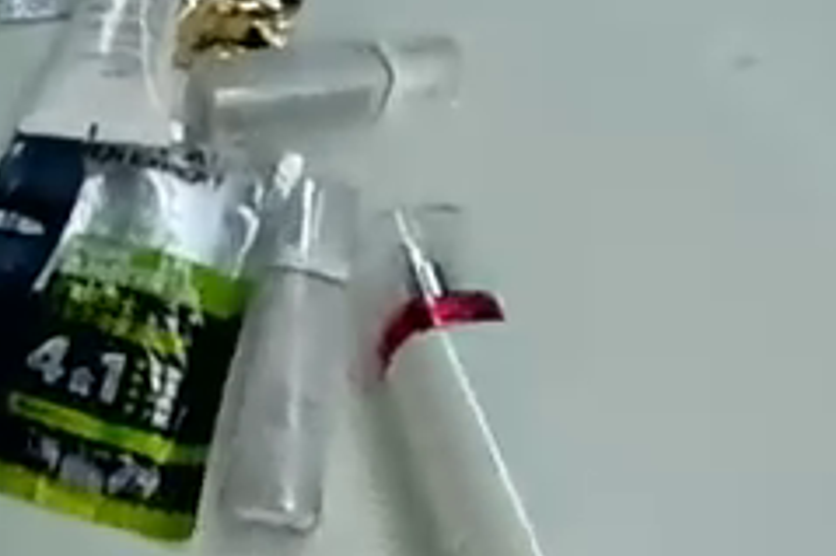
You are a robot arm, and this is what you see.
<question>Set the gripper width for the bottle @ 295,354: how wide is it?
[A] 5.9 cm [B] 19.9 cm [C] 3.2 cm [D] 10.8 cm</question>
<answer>C</answer>
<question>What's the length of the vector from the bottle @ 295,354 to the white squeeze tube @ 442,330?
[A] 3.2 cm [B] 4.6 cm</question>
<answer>B</answer>
